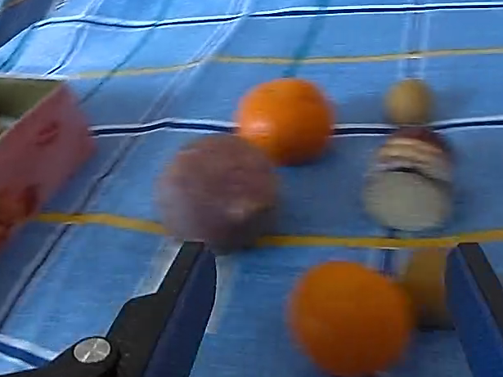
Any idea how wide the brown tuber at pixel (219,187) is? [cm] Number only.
4.6
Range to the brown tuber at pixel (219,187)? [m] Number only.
0.177
